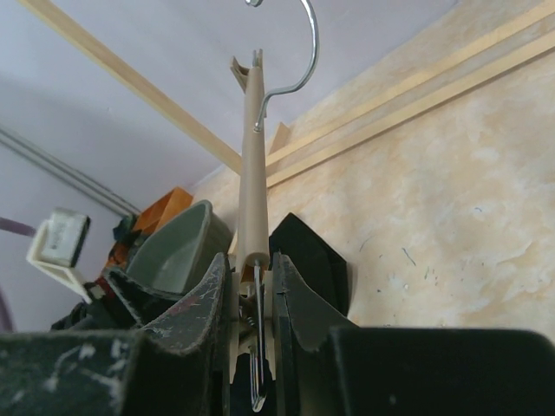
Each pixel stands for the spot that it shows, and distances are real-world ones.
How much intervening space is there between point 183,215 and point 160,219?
0.160m

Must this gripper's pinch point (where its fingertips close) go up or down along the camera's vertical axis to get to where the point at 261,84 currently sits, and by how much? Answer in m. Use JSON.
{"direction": "up", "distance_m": 0.110}

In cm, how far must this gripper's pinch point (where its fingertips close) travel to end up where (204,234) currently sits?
38.6

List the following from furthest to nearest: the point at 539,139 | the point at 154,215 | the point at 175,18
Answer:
the point at 154,215
the point at 175,18
the point at 539,139

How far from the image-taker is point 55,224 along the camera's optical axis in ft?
0.892

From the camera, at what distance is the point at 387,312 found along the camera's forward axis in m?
0.305

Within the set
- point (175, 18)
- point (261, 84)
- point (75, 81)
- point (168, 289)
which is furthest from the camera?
point (75, 81)

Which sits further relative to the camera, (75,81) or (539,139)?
(75,81)

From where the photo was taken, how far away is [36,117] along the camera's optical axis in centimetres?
80.9

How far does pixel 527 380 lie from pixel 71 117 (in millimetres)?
915

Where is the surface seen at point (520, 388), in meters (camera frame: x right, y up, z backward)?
(0.021, -0.015, -0.032)

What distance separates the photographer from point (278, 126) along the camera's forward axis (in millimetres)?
662

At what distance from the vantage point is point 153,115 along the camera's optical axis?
74.9 centimetres

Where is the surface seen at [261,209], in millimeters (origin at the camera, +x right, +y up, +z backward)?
(-7, -1, -166)

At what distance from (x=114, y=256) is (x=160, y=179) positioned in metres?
0.210

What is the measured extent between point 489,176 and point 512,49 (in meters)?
0.136

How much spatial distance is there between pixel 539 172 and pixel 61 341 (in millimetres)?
327

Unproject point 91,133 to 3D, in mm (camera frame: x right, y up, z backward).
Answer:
(-412, 166, -817)

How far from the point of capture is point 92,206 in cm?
94.9

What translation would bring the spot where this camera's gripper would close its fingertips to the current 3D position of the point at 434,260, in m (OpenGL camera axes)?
(0.133, -0.020, -0.152)

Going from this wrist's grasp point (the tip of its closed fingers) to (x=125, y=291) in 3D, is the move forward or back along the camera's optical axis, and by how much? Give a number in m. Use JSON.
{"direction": "forward", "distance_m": 0.103}

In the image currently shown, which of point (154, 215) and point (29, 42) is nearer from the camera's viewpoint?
point (29, 42)

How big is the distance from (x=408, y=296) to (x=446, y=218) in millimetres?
74

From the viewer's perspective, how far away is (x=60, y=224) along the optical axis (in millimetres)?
273

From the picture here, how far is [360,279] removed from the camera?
34.7cm

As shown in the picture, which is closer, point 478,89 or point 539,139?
point 539,139

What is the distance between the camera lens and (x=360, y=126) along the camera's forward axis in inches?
19.48
